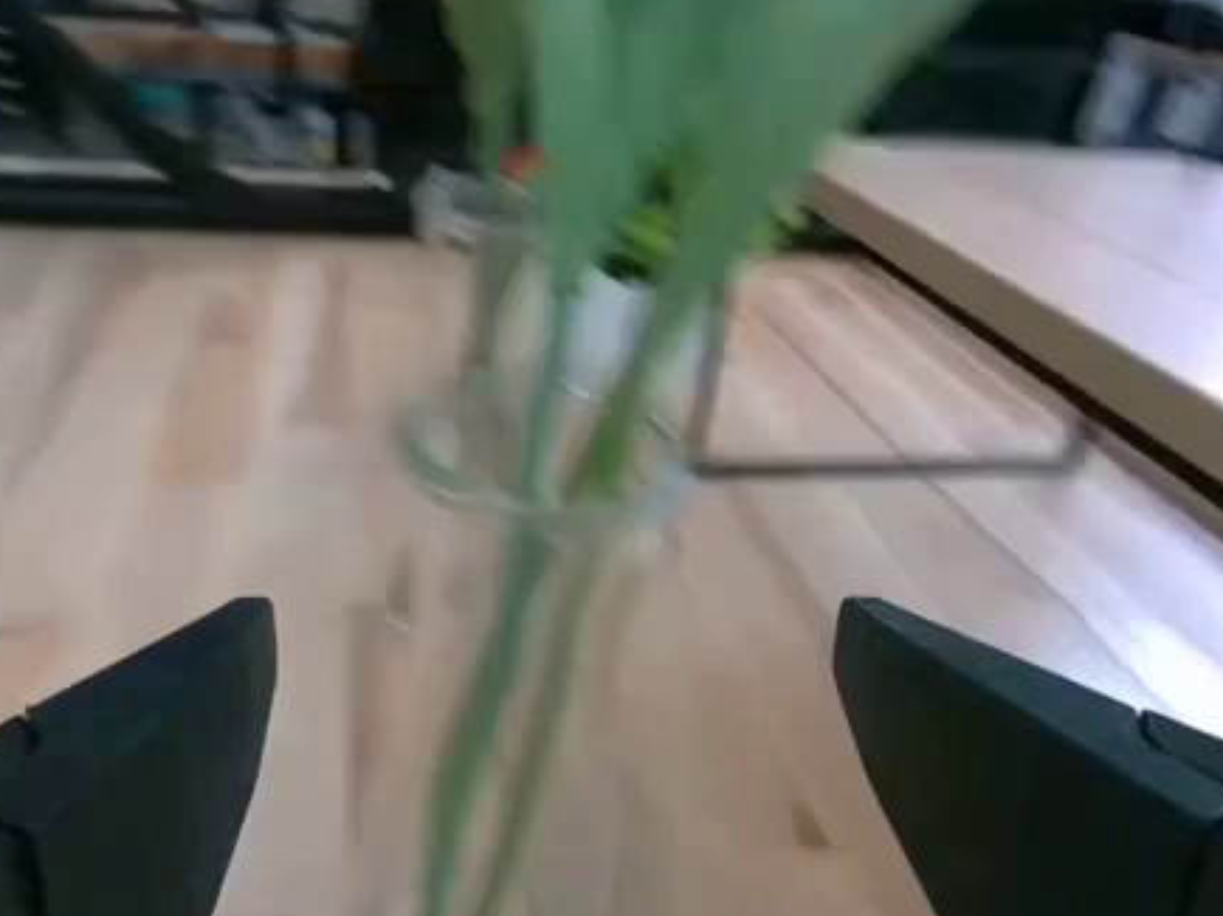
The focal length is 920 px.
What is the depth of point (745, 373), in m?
0.507
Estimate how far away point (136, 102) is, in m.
0.607
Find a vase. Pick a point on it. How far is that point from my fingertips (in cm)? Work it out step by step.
Where the fingertips would meet: at (583, 647), depth ≈ 10.9 cm
Vase: at (488, 832), depth ≈ 24.8 cm
Forward = object depth − fingertip depth = 24.8 − 10.9 = 13.9 cm
Right of the fingertips ≈ -1.2 cm
Down from the fingertips ≈ 7.4 cm
Distance = √(forward² + right² + down²) = √(13.9² + (-1.2)² + 7.4²) = 15.8 cm
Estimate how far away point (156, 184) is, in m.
0.671
